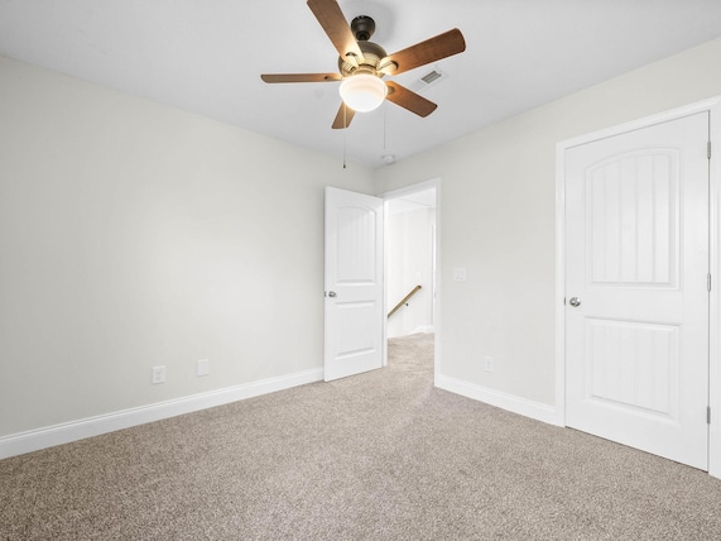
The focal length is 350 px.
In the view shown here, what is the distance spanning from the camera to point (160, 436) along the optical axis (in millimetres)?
2385

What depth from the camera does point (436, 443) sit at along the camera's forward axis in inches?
89.9

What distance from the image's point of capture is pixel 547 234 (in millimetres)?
2635

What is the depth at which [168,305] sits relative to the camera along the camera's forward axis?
107 inches

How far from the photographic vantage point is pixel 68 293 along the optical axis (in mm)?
2304

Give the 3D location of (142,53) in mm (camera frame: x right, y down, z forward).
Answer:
(-1313, -1302, 2097)

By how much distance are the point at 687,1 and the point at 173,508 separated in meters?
3.45

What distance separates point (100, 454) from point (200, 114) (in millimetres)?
2532

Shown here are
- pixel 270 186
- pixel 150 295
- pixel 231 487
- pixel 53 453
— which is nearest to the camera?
pixel 231 487

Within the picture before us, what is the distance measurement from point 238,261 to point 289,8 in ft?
6.54

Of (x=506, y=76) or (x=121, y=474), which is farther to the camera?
(x=506, y=76)

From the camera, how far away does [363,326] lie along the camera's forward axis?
3914 mm

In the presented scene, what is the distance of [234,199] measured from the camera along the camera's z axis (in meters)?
3.08

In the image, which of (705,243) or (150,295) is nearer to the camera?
(705,243)

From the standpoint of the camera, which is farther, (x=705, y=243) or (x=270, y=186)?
(x=270, y=186)

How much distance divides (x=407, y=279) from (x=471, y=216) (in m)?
3.39

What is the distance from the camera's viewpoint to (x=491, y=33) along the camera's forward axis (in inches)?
73.6

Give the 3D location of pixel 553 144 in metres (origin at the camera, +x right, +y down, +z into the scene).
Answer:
(1.45, -0.94, 2.61)

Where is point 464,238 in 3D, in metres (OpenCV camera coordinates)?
(0.96, -0.30, 3.23)

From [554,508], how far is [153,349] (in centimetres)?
274

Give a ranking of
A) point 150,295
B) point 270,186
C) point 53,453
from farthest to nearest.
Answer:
1. point 270,186
2. point 150,295
3. point 53,453

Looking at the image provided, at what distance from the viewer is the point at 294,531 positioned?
1.49 m

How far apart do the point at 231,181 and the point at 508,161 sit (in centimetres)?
237
